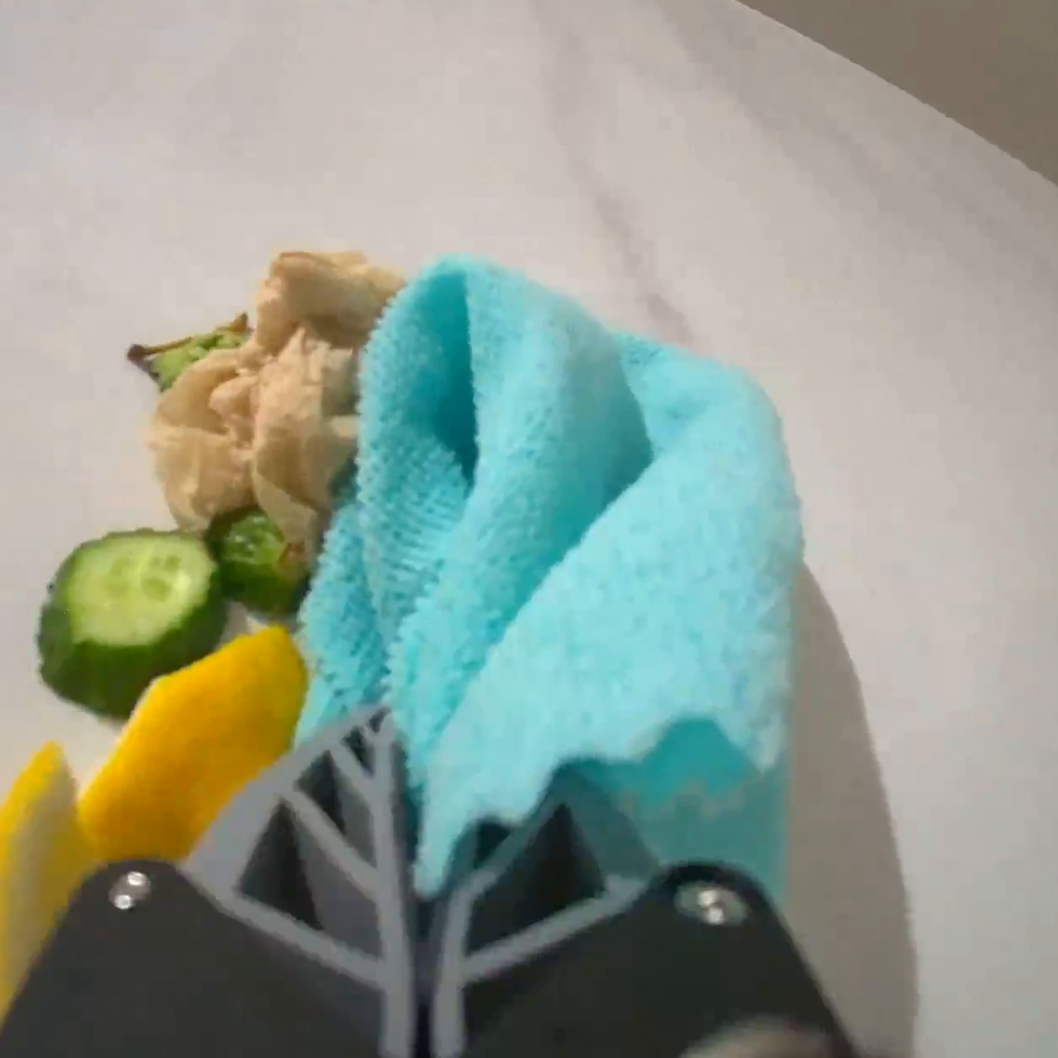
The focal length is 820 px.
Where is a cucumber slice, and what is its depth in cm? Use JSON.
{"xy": [130, 605], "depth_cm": 11.4}
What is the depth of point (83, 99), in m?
0.217
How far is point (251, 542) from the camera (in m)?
0.128
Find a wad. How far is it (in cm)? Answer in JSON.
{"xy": [265, 407], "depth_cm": 12.8}
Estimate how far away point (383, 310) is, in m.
0.141
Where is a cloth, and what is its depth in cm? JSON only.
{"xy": [545, 534], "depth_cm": 10.3}
